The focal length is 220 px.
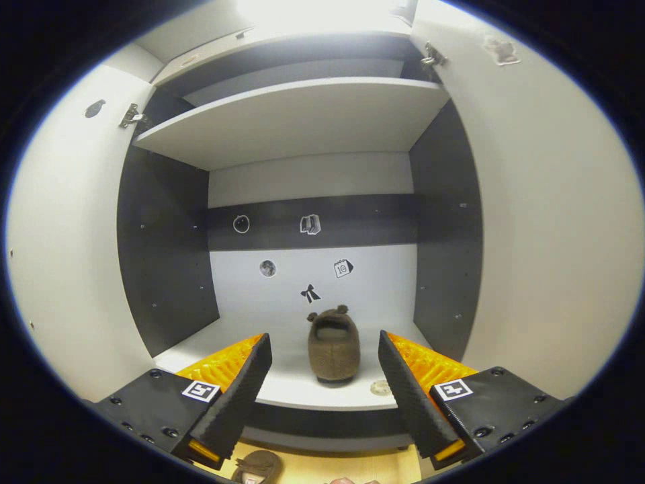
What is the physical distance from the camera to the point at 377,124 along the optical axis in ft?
0.974

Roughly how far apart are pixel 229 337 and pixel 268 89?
1.657 feet

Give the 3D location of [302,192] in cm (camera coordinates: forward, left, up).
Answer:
(45.4, 4.3, 12.2)

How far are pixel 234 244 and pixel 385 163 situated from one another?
0.402m

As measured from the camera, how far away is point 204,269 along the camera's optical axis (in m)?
0.458

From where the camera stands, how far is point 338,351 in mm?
240

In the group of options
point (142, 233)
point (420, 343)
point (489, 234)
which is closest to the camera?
point (489, 234)

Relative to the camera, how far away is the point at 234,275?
479 mm

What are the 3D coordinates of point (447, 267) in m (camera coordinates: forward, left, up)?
(0.274, -0.183, -0.042)

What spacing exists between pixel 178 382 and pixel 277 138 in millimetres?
406

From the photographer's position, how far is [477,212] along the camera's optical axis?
0.595 feet

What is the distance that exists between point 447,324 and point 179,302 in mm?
491

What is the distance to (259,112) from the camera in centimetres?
24.4

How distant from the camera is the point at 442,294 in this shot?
0.286 metres

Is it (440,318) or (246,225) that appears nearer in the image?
(440,318)

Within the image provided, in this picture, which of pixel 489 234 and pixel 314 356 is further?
pixel 314 356

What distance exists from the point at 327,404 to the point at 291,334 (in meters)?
0.236

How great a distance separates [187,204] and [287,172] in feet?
0.796

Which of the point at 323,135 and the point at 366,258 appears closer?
the point at 323,135

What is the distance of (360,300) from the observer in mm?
448

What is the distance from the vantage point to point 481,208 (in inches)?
6.78

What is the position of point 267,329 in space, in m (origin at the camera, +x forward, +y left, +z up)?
(0.439, 0.125, -0.226)

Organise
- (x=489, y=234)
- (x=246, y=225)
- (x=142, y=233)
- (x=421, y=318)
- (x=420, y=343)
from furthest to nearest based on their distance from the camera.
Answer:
(x=246, y=225), (x=421, y=318), (x=420, y=343), (x=142, y=233), (x=489, y=234)
